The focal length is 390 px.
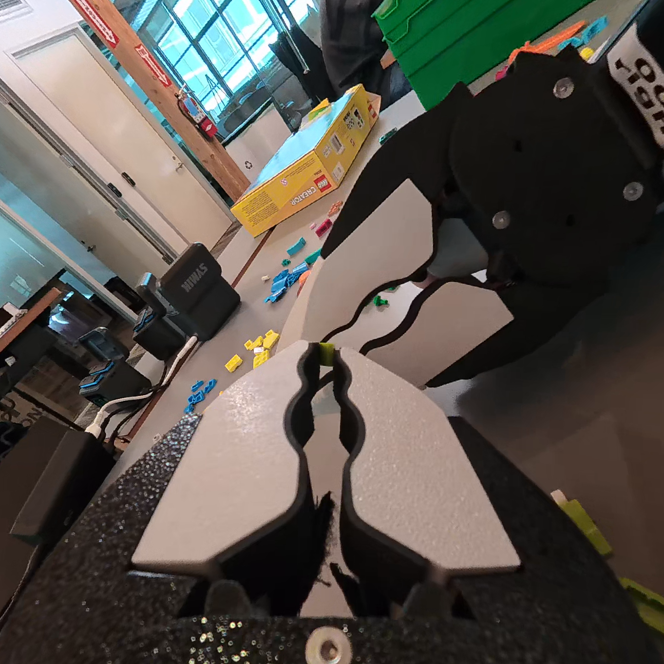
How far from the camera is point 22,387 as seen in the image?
130.58 inches

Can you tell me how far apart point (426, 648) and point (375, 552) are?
0.066 ft

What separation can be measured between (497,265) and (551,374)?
6.0cm

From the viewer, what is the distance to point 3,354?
139.3 cm

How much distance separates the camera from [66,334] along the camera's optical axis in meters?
4.345

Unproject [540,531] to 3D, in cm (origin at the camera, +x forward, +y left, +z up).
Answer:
(6.5, -3.6, -3.6)

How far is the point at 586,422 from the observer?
14.6cm

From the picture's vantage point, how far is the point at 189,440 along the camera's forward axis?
83 millimetres

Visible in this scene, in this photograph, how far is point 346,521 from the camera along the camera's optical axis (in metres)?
0.069

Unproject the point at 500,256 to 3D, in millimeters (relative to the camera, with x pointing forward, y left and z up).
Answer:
(147, -60, 25)

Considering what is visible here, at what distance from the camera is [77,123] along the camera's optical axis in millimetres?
4166

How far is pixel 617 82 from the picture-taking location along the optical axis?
0.132 metres

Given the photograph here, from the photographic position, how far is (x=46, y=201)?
4.435m

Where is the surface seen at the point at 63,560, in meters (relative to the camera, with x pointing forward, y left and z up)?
(0.058, 0.043, -0.037)
